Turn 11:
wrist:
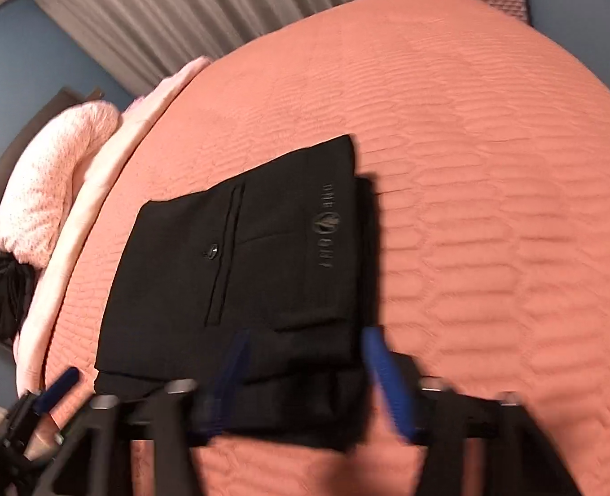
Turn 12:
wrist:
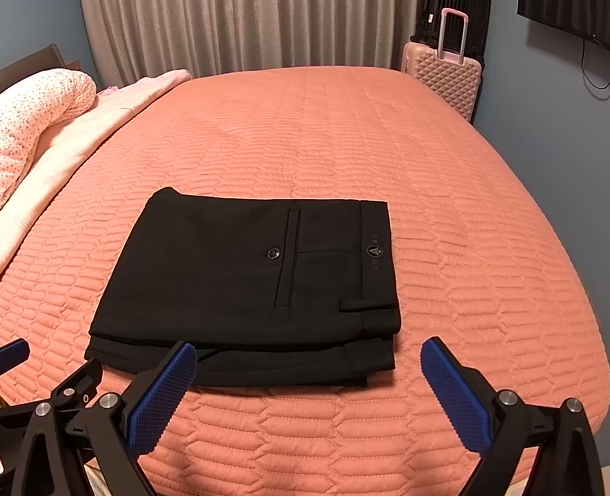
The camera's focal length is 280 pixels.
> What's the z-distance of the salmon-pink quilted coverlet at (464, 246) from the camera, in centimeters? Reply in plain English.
The photo places the salmon-pink quilted coverlet at (464, 246) at a depth of 31.9 cm.
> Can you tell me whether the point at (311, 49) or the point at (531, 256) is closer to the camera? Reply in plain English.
Depth-wise, of the point at (311, 49) and the point at (531, 256), the nearer is the point at (531, 256).
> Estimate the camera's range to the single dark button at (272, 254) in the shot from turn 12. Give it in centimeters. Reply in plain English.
The camera sees the single dark button at (272, 254) in the shot from turn 12 at a depth of 27.5 cm.
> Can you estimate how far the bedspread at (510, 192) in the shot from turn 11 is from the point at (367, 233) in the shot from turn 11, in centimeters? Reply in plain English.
A string stretched from the point at (367, 233) in the shot from turn 11 to the bedspread at (510, 192) in the shot from turn 11 would measure 12.7 cm.
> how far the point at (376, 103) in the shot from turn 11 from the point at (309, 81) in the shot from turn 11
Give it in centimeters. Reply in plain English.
Taking depth into account, the point at (376, 103) in the shot from turn 11 and the point at (309, 81) in the shot from turn 11 are 17.7 cm apart.
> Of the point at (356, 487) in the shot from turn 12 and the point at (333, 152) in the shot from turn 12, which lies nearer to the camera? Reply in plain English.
For the point at (356, 487) in the shot from turn 12 versus the point at (333, 152) in the shot from turn 12, closer to the camera is the point at (356, 487) in the shot from turn 12.
